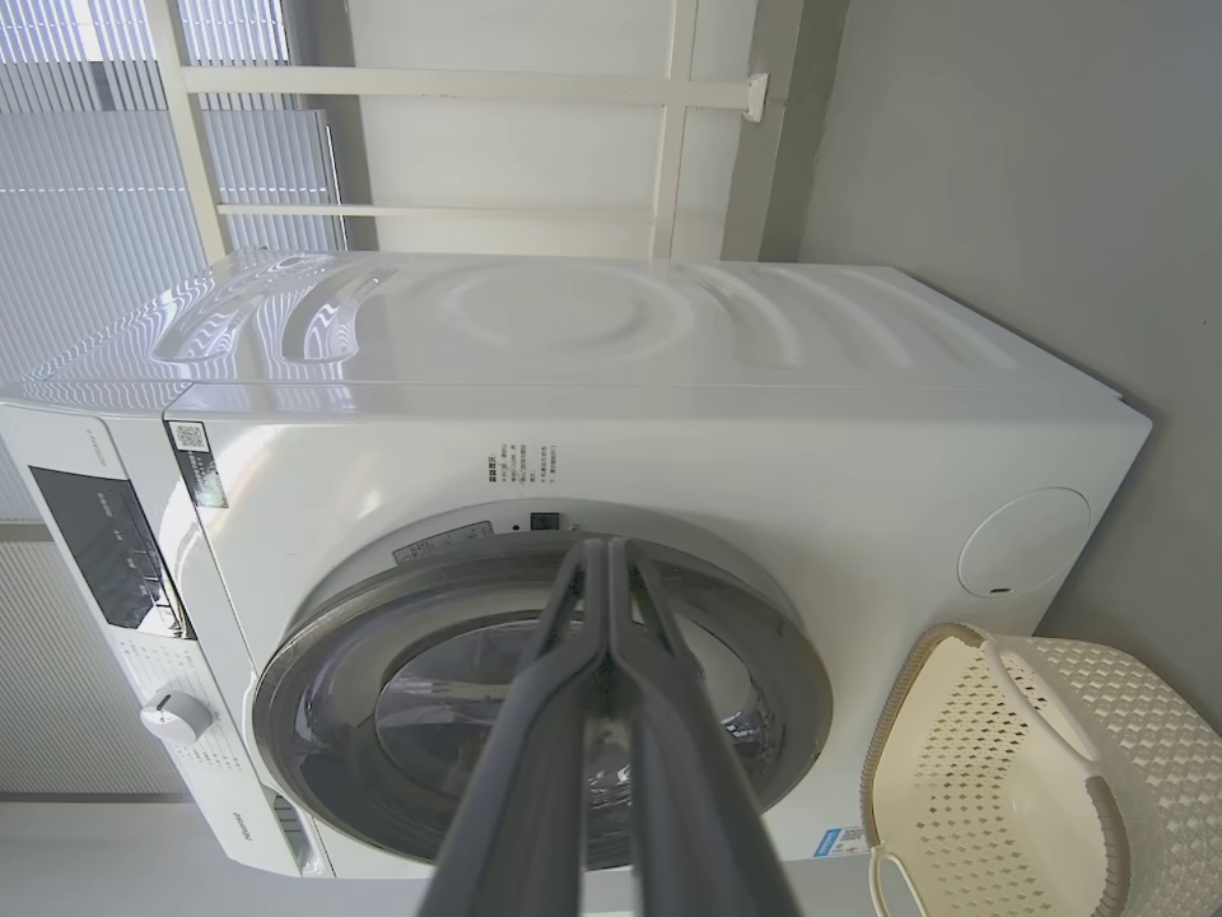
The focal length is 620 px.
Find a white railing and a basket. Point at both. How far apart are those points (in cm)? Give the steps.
White railing: at (670, 91), depth ≈ 97.8 cm
Basket: at (1060, 800), depth ≈ 52.6 cm
Difference in the image plane ≈ 92.6 cm
Depth difference = 97.8 - 52.6 = 45.2 cm
Straight-line distance = sqrt(difference in the image plane^2 + depth difference^2) = sqrt(92.6^2 + 45.2^2) = 103.0 cm
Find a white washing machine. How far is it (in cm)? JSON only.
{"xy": [330, 450], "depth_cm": 39.0}
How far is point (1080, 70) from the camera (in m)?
0.473
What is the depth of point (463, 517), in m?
0.429
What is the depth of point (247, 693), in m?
0.500
